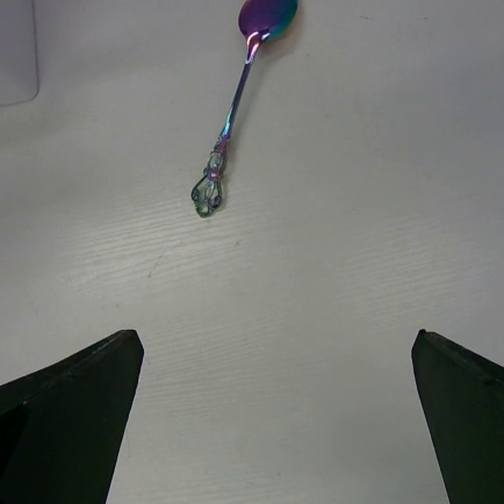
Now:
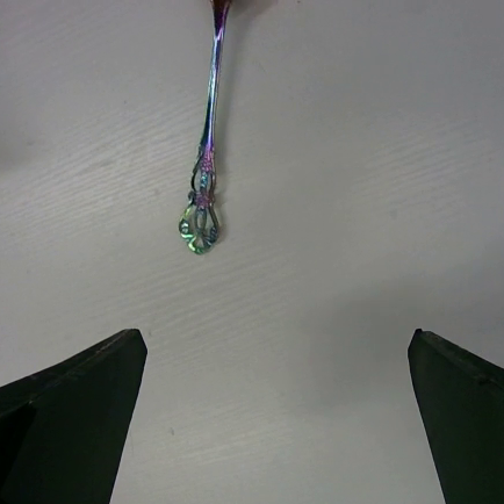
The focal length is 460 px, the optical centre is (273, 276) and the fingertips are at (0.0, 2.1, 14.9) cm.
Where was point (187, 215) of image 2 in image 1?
[200, 186]
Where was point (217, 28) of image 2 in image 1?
[248, 56]
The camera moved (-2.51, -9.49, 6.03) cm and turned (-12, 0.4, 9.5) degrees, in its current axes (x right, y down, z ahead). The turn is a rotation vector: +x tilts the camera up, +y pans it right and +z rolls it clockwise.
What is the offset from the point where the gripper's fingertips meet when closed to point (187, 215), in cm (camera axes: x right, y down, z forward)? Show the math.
Match in image 1: (200, 186)
Lens distortion: small
With the camera's turn undone = (200, 186) rotated by (12, -0.4, -9.5) degrees = (169, 95)
Disparity in y = 95 - 215 = -120 px
Pixels from centre = 95 - 276 = -181 px
Depth = (focal length * move down - pixels from centre * move ahead) / disparity = (460 * (-9.49) - (-181) * 6.03) / (-120) = (-4365.4 - (-1091.43)) / (-120) = -3273.97 / (-120) = 27.3 cm
Right of the camera = (x - centre x) * depth / focal length = (187 - 273) * 27.3 / 460 = -5.1 cm
Down from the camera = (y - centre y) * depth / focal length = (215 - 276) * 27.3 / 460 = -3.6 cm
From the fingertips = (right, down, depth) - fingertips = (-5.1, -3.6, 27.3) - (0.0, 2.1, 14.9) = (-5.1, -5.7, 12.4) cm
Between the fingers? no
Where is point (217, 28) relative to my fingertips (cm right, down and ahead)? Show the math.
Match in image 1: (248, 56)
Lens distortion: small
With the camera's turn undone = (248, 56) rotated by (12, -0.4, -9.5) degrees = (192, -69)
Disparity in y = -69 - 28 = -97 px
Pixels from centre = -69 - 276 = -345 px
Depth = (focal length * move down - pixels from centre * move ahead) / disparity = (460 * (-9.49) - (-345) * 6.03) / (-97) = (-4365.4 - (-2080.35)) / (-97) = -2285.05 / (-97) = 23.6 cm
Right of the camera: about -2.9 cm
Down from the camera: about -12.9 cm
From the fingertips = (right, down, depth) - fingertips = (-2.9, -12.9, 23.6) - (0.0, 2.1, 14.9) = (-2.9, -15.0, 8.7) cm
Between the fingers? no
